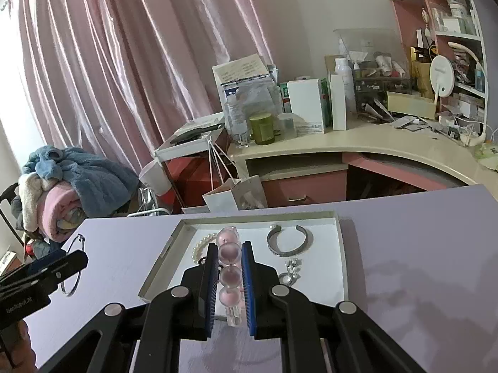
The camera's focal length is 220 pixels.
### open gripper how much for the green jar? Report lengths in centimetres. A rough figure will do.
7

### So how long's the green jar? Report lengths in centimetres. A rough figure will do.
11

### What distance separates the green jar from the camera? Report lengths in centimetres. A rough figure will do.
68

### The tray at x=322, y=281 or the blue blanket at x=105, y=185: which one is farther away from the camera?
blue blanket

